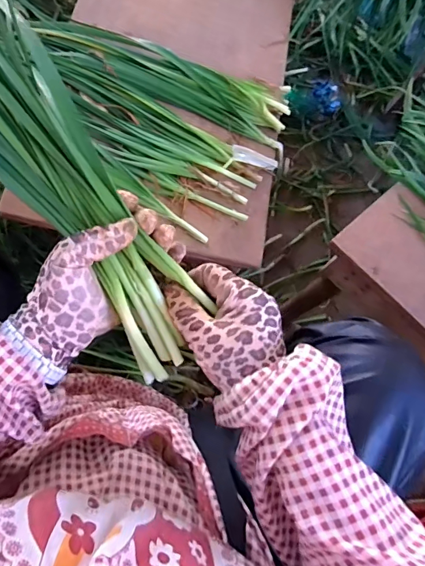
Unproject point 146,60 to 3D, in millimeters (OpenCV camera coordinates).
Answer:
(-97, -320, 550)

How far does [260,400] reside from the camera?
29.3 centimetres

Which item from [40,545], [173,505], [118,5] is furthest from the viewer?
[118,5]

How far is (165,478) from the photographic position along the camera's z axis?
364 mm

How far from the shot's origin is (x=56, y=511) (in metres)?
0.27

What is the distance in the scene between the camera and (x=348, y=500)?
0.29m

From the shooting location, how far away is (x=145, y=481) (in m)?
0.35

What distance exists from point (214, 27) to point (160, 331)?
20.71 inches

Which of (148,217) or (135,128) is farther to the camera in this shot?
(135,128)

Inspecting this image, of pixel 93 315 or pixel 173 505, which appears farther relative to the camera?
pixel 173 505

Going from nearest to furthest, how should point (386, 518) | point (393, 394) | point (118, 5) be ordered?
point (386, 518) → point (393, 394) → point (118, 5)

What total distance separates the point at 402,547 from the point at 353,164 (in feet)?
2.84

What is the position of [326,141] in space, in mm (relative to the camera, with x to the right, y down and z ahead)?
(261, -346, 1008)

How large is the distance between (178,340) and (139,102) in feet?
1.22

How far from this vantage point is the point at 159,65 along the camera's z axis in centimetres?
54.8

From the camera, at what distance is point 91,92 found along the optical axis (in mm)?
547

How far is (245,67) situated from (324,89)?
1.572 feet

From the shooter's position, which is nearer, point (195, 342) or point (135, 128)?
point (195, 342)

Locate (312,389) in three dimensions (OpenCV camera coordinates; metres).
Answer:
(0.063, 0.068, 0.302)

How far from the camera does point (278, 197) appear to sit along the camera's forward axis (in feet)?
3.16

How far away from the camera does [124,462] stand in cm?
35.1

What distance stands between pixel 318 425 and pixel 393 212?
305mm

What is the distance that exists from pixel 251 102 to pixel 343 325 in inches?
12.32
